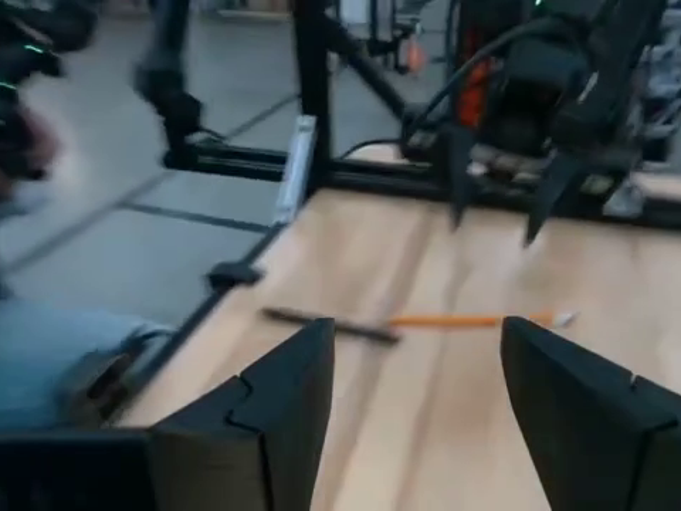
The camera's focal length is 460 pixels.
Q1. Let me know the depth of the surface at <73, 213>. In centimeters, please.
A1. The surface at <73, 213> sits about 241.1 cm away.

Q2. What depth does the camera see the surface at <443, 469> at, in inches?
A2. Estimated at 12.4 in.

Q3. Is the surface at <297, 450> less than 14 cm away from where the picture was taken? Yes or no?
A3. yes

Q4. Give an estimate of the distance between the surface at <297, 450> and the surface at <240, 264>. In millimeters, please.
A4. Roughly 459 mm.

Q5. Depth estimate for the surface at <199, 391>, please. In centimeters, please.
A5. Close to 38.6 cm.

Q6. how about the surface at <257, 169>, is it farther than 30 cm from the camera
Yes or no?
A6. yes

